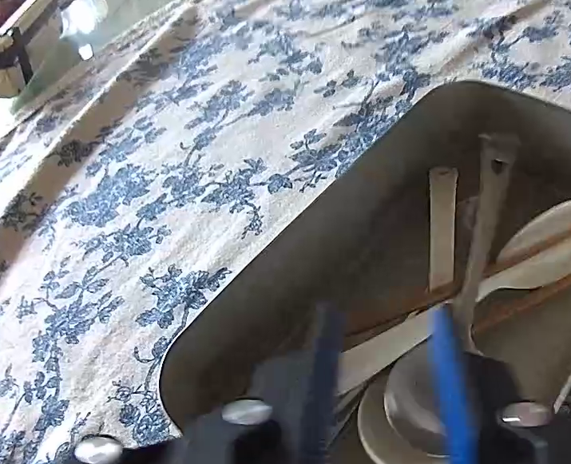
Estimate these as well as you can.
What's the camera's distance to pixel (x=545, y=157), in inches?
Answer:
8.7 in
Need depth of pixel (x=100, y=39) from the camera. Answer in inches.
Answer:
21.8 in
How far does pixel (x=239, y=323) lie from the point of view of this shot, in inches?
Answer:
7.7 in
What's the distance from my viewpoint to pixel (x=339, y=158), in inches?
Answer:
11.7 in
pixel (x=287, y=157) or pixel (x=536, y=125) nearer to camera
Answer:
Pixel (x=536, y=125)
How much is the distance from pixel (x=287, y=157) to pixel (x=558, y=32), in inches?
Answer:
9.6 in
